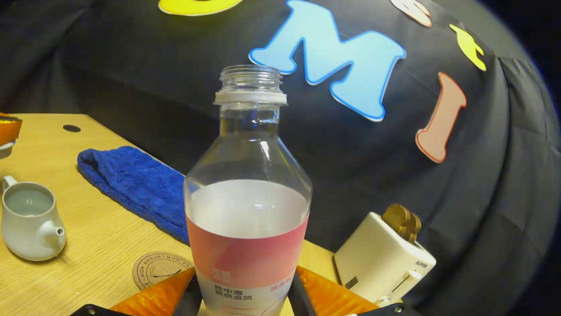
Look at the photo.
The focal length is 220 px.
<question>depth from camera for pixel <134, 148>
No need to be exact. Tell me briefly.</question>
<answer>Maybe 45 cm.</answer>
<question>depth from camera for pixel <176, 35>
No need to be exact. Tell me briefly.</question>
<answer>Maybe 50 cm.</answer>
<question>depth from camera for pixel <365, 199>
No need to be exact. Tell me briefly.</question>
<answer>Maybe 51 cm.</answer>
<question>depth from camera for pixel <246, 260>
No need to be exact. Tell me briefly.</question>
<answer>Maybe 7 cm.</answer>
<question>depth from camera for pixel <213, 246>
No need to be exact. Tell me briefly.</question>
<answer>Maybe 7 cm.</answer>
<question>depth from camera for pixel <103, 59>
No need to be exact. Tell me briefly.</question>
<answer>Maybe 51 cm.</answer>
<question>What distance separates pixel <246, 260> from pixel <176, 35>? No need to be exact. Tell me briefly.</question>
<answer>Around 70 cm.</answer>
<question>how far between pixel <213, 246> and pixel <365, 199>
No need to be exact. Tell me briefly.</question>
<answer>roughly 51 cm</answer>
